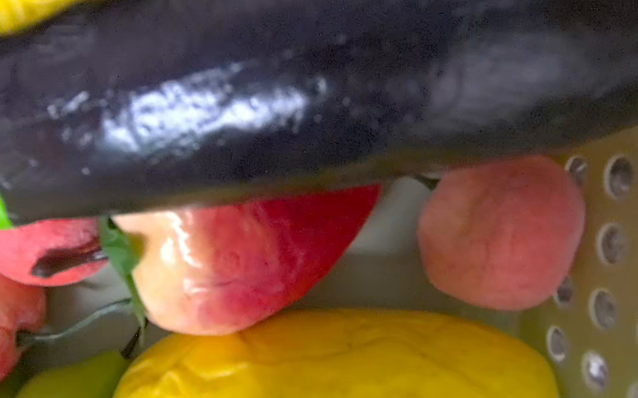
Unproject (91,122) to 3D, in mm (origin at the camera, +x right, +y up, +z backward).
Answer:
(-33, 10, -60)

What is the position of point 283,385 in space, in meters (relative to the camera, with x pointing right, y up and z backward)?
(-0.009, -0.046, -0.108)

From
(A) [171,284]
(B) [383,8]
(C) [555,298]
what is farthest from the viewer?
(C) [555,298]

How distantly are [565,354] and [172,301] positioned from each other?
10.4 centimetres

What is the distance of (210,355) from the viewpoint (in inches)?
4.38

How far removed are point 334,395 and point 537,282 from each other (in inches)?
2.21

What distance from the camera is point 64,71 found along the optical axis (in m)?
0.061

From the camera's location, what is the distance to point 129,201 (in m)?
0.067

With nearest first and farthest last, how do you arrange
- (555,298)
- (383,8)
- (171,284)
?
(383,8), (171,284), (555,298)

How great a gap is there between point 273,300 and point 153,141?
52 millimetres

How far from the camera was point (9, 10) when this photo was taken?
0.075 meters

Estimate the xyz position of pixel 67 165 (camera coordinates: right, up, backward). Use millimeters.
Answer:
(-38, 5, -64)

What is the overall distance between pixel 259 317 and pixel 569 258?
7.7 cm

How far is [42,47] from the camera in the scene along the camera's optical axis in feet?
0.207

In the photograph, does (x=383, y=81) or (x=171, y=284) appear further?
(x=171, y=284)

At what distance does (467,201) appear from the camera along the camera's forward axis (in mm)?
104

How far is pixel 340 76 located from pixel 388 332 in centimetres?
8.3

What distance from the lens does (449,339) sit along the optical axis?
0.118m

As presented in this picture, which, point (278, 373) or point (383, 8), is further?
point (278, 373)

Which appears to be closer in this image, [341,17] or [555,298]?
[341,17]

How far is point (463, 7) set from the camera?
5.1 centimetres

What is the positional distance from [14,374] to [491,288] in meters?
0.147

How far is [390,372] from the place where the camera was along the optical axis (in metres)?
0.111
